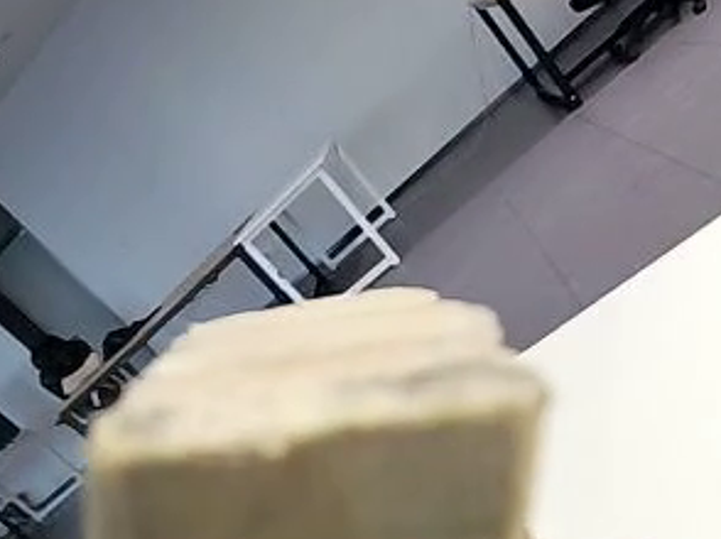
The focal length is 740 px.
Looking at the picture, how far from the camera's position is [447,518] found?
0.05 m

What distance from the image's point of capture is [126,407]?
0.06 m

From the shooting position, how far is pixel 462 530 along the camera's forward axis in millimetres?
50

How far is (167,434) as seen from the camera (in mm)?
51
